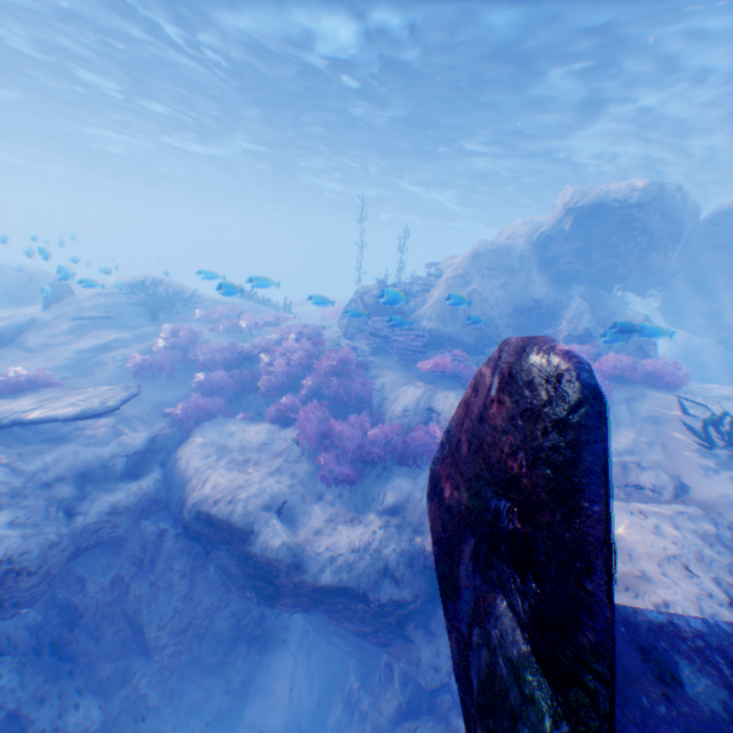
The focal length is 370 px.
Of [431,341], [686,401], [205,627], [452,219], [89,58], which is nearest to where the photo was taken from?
[205,627]

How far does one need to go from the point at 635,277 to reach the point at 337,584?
1582 cm

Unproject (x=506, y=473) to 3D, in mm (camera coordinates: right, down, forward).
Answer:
(789, 602, 2061)

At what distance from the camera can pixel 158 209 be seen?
194 feet

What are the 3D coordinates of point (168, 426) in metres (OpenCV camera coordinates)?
(-5.47, 1.66, 10.15)

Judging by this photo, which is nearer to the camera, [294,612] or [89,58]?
[294,612]

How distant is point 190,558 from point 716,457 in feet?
36.1

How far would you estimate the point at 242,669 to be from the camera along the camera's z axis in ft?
31.3

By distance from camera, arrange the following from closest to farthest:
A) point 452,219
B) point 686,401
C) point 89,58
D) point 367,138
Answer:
point 686,401
point 89,58
point 367,138
point 452,219

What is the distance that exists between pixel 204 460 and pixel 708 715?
917 centimetres

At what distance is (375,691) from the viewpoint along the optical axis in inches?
321

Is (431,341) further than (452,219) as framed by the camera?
No

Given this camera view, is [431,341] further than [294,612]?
Yes

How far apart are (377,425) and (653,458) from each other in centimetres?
599

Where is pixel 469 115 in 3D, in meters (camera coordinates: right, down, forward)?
(5.07, -12.43, 18.12)

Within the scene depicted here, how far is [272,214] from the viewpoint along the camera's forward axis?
52.7 m

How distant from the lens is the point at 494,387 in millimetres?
2418

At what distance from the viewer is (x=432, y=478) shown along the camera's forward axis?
3143 mm

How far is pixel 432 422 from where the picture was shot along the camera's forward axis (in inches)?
387

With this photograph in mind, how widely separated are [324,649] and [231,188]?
41846 mm

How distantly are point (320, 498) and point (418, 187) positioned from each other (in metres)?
29.7

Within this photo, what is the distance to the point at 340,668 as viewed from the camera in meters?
10.1

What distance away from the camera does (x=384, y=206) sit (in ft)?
131
